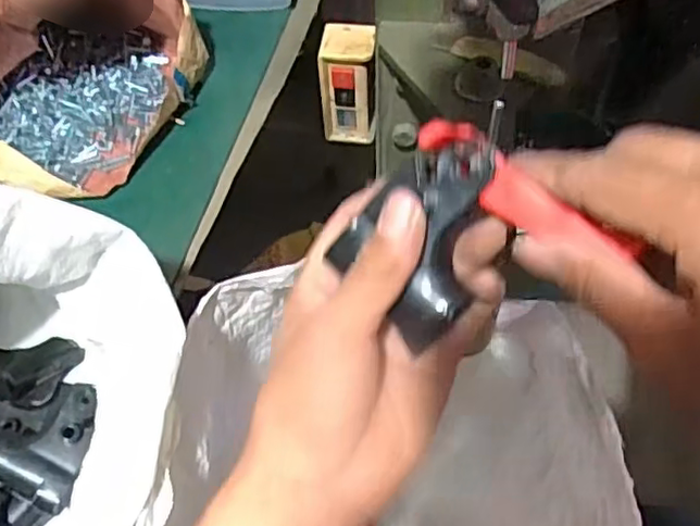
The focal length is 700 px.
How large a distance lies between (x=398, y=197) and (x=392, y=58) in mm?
279

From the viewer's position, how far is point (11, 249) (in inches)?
14.22

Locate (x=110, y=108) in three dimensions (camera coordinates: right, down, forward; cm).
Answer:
(-21.9, -14.2, 63.6)

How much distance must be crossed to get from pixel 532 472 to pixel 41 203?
0.402 metres

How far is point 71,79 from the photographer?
64.8 cm

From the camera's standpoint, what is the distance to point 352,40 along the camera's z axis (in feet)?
1.914

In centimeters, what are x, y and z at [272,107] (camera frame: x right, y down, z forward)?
(-7.4, -14.8, 66.2)

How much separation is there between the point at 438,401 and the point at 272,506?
0.077 metres

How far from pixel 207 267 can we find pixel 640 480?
39.9cm

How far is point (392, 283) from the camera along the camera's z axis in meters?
0.257

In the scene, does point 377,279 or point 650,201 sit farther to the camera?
point 377,279

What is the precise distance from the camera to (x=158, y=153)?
61.7 cm

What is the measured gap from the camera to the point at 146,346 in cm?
40.7

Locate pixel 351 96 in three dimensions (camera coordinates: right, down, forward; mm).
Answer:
(1, -148, 619)

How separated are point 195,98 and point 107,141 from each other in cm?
9.0

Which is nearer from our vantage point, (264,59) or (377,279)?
(377,279)

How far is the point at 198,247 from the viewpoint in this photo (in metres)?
0.576

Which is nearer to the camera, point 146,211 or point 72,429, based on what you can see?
point 72,429

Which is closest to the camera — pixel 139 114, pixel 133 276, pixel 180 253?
pixel 133 276

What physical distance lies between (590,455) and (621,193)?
30.9 cm

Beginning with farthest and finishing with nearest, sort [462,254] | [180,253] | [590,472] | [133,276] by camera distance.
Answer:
[180,253] > [590,472] > [133,276] > [462,254]

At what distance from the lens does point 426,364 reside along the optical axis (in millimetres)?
280

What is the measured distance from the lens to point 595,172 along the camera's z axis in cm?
22.8
